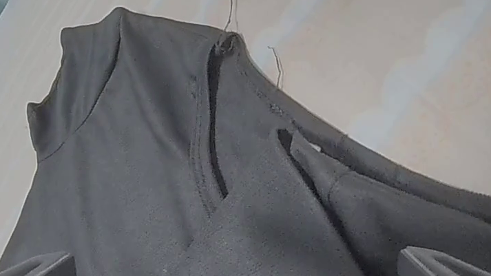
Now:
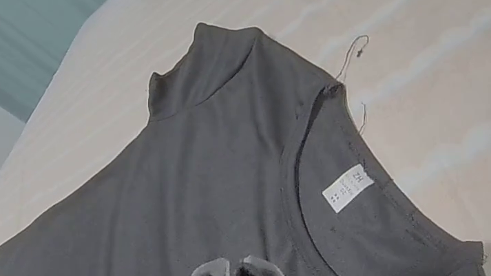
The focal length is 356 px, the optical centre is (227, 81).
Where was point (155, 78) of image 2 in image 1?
[33, 110]
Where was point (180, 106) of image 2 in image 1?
[66, 133]
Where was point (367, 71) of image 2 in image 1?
[262, 7]
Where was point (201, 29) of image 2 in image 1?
[66, 35]
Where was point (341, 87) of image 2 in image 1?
[236, 37]
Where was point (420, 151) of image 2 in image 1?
[371, 83]
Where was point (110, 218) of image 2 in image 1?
out of view
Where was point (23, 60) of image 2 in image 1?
out of view
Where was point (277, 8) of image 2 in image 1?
out of view
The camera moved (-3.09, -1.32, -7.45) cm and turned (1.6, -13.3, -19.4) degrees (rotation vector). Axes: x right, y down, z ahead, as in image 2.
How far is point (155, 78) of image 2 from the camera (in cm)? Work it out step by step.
In image 1: (33, 110)
Lens distortion: too large to triangulate
Depth by eye ≈ 49.2 cm
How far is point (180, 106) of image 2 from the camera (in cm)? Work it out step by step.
In image 1: (66, 133)
Lens distortion: too large to triangulate
Depth by eye ≈ 42.8 cm
